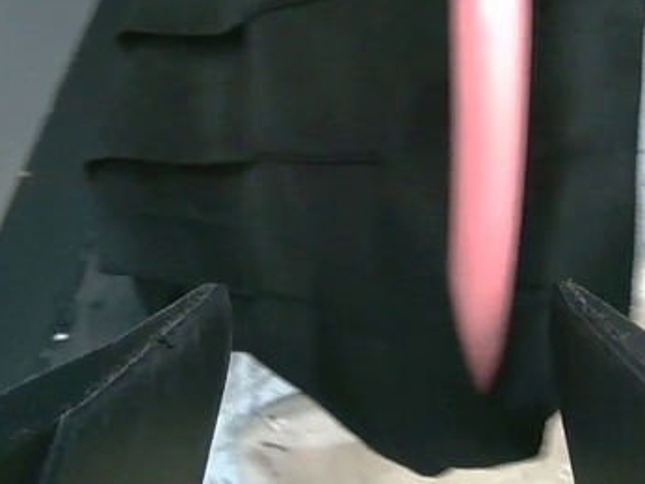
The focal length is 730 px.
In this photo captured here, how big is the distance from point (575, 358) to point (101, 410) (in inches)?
3.14

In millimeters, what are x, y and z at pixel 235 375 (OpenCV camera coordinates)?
(-49, 76, 431)

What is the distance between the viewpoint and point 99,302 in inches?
17.57

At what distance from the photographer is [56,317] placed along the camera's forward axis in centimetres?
44.5

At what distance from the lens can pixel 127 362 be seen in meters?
0.104

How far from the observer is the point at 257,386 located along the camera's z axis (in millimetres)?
428

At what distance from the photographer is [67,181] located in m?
0.462

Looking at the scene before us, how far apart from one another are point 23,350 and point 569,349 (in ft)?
1.252

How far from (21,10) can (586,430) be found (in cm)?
47.6

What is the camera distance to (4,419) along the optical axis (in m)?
0.085

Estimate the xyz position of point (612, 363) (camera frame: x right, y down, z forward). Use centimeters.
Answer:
(4.3, 1.8, 10.5)

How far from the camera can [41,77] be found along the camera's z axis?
18.81 inches

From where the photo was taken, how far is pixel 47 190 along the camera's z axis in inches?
18.17

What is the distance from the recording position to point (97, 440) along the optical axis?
0.089m

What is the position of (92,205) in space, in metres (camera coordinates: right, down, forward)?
(-0.139, -0.022, 0.458)
